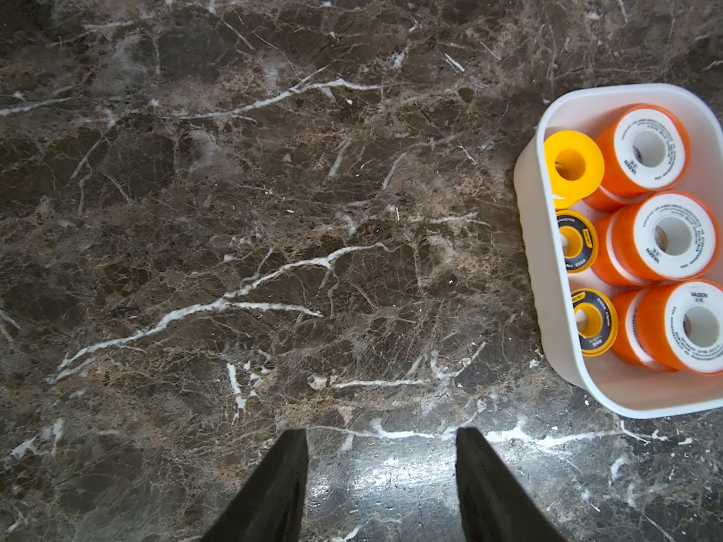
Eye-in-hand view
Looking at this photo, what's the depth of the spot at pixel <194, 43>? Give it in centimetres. Around 31.7 cm.
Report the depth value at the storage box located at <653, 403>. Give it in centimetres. 21.8 cm.
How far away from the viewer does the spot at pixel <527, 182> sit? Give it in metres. About 0.265 m.
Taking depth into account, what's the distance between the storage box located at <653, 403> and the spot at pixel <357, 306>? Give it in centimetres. Best guess: 24.3 cm.
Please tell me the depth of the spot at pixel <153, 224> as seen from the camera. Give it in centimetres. The depth is 29.4 cm.
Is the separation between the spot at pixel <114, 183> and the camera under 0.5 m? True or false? True.
